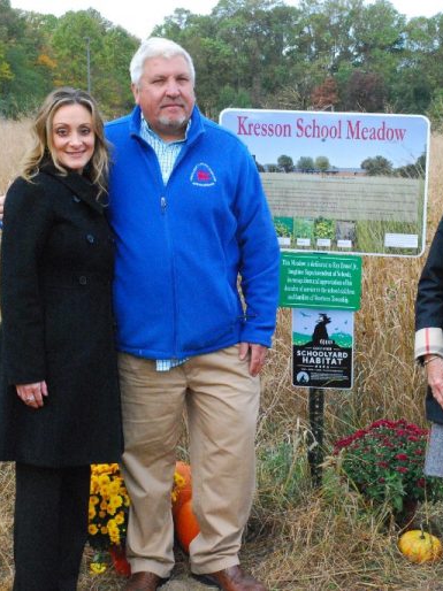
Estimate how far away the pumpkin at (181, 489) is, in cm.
361.9
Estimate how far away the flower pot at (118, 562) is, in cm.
343.2
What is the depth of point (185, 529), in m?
3.541
